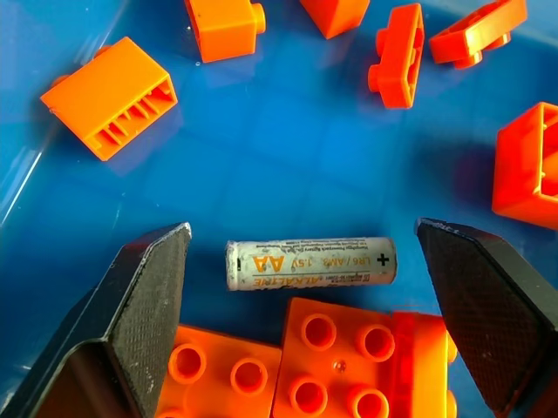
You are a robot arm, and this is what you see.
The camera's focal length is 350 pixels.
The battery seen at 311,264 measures 0.5 in across.
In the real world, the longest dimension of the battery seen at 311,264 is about 1.9 in.
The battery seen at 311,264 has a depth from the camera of 3.7 in.
